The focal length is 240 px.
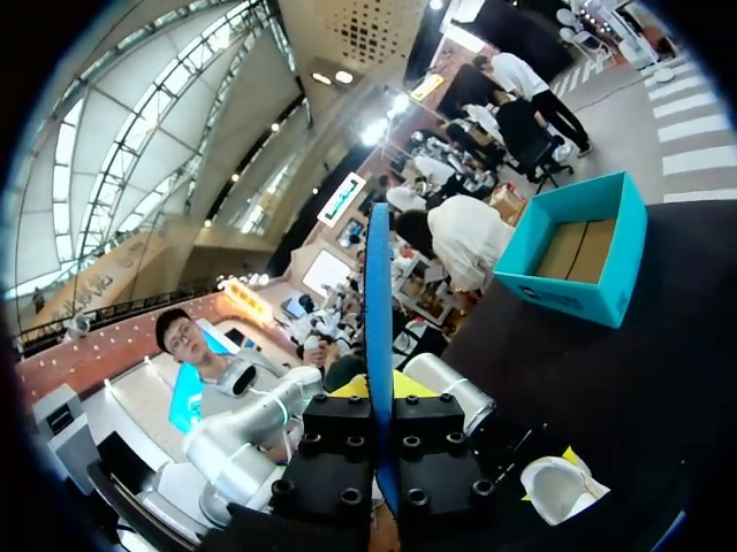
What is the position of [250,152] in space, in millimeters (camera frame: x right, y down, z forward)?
(-3307, -3218, 4667)

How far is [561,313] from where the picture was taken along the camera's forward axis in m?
0.474

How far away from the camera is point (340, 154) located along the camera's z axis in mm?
6062

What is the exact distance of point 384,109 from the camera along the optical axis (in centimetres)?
497.9

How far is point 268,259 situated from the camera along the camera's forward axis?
23.120 feet

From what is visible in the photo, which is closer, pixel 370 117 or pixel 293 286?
pixel 370 117

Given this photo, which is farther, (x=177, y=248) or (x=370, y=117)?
(x=370, y=117)

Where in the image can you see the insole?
(379,289)

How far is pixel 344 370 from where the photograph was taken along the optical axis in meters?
1.642

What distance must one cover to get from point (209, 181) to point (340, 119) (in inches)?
144.36

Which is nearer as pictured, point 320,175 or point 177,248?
point 177,248

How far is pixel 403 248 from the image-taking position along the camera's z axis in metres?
2.964

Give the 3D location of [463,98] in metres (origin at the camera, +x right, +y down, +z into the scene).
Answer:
(1.786, -4.207, 4.123)

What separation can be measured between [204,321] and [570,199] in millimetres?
1803

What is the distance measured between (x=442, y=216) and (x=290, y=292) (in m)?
6.177

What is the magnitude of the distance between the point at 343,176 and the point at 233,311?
15.192 feet

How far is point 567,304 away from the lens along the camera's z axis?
0.412 m

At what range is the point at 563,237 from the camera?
58.6cm
